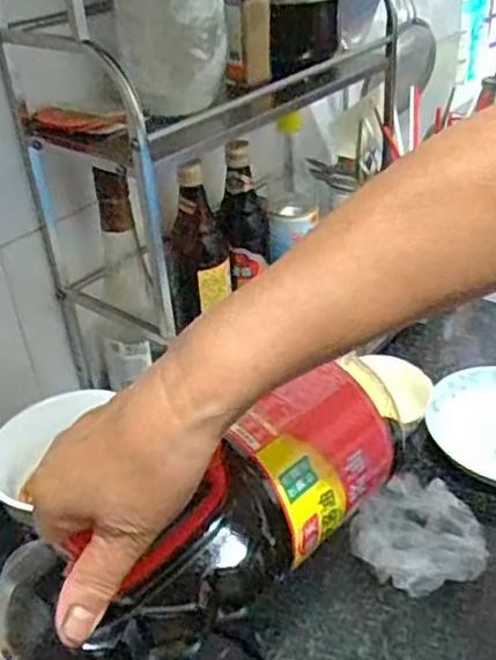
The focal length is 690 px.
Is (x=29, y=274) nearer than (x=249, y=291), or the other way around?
(x=249, y=291)

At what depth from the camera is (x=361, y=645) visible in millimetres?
573

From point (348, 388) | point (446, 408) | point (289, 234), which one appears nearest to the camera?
point (348, 388)

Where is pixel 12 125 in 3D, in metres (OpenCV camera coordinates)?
(-0.214, -0.186, 0.617)

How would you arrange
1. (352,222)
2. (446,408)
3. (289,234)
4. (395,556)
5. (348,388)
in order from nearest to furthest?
(352,222), (348,388), (395,556), (446,408), (289,234)

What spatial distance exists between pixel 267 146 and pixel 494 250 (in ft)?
2.17

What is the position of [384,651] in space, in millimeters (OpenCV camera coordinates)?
(109, 256, 568)

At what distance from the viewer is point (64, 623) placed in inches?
12.22

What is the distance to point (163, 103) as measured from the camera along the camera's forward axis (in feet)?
2.04

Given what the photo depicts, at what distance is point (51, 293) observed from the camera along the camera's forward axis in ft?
2.33

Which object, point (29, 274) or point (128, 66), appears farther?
point (29, 274)

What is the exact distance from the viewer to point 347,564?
629 millimetres

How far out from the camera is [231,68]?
0.70 metres

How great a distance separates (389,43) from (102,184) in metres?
0.36

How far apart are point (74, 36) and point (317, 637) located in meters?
0.51

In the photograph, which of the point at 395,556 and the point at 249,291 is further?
the point at 395,556

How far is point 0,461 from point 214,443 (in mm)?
404

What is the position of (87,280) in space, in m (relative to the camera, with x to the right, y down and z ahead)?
(-0.175, -0.055, 0.748)

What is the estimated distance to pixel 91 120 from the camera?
595 millimetres

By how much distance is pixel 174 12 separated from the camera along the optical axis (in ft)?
1.86

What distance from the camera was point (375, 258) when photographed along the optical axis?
0.940 ft

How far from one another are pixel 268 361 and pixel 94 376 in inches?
20.68

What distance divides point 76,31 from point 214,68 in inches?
5.66
